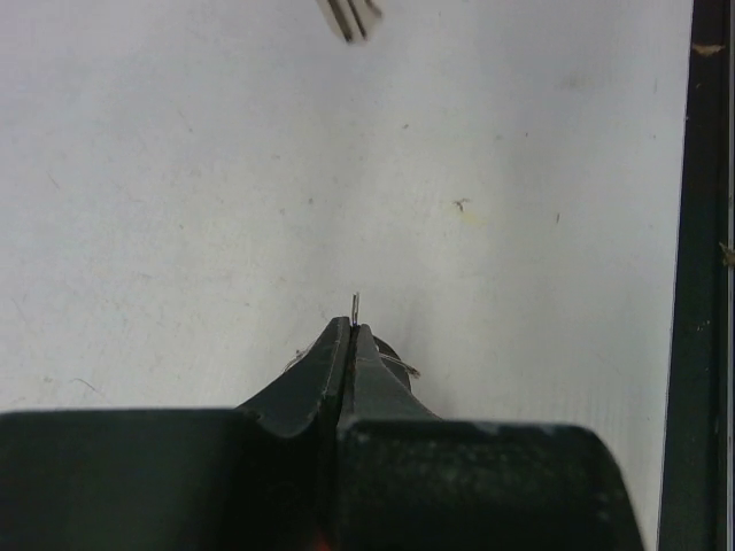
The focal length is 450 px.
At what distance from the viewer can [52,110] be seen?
0.33 m

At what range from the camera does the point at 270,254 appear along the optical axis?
0.839ft

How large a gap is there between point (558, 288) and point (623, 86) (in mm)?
126

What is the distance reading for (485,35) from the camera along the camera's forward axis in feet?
0.92

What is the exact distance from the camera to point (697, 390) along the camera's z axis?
196 millimetres

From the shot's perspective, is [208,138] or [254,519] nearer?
[254,519]

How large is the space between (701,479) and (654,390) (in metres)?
0.04

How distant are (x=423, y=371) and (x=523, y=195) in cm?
10.7

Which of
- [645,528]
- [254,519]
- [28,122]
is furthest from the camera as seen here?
[28,122]

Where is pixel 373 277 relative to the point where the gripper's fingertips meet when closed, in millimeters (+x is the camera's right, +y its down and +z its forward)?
(10, -19, 91)

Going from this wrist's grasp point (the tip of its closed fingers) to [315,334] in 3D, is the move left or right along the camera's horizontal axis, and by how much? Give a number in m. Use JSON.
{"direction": "left", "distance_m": 0.021}

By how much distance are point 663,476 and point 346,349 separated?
6.41 inches

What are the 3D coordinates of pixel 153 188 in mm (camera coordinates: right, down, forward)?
(-136, -59, 287)

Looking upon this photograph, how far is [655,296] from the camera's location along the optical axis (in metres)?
0.21

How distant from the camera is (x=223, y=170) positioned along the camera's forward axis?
0.28 metres

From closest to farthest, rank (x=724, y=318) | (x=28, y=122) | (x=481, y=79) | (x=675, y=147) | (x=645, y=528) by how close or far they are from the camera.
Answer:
(x=645, y=528) < (x=724, y=318) < (x=675, y=147) < (x=481, y=79) < (x=28, y=122)

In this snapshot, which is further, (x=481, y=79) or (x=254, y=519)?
(x=481, y=79)

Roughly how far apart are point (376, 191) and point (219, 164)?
0.340ft

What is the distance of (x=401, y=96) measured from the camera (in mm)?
275

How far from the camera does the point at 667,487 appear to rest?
0.19 m

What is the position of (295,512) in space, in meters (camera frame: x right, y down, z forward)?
(-0.009, 0.030, 0.059)

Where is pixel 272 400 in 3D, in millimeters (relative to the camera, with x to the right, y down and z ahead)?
(-17, 22, 83)

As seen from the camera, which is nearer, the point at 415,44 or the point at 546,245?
the point at 546,245

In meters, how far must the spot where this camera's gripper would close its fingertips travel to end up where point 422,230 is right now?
0.11

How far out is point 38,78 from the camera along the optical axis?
0.34m

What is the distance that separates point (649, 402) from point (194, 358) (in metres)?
0.22

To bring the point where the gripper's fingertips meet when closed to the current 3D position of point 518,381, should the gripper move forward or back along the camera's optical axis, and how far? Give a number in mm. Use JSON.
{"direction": "forward", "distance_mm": 61}
